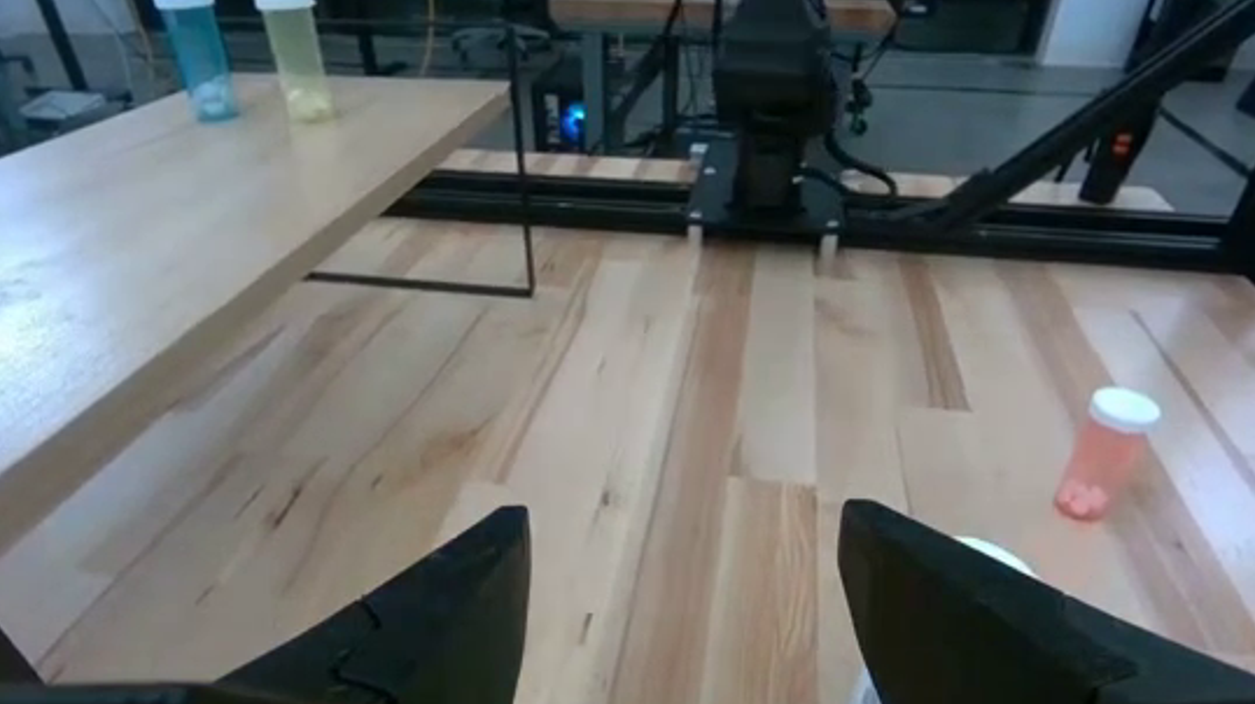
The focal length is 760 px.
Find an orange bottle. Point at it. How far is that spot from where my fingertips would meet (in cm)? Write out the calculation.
Where the fingertips would meet: at (683, 538), depth ≈ 11.0 cm
Orange bottle: at (1123, 409), depth ≈ 32.9 cm
Ahead = object depth − fingertip depth = 32.9 − 11.0 = 21.9 cm
Right of the fingertips ≈ 21.4 cm
Down from the fingertips ≈ -1.8 cm
Total distance = √(ahead² + right² + down²) = √(21.9² + 21.4² + (-1.8)²) = 30.7 cm
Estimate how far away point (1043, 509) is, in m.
0.363
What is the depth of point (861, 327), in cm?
50.7
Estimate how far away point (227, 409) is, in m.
0.440
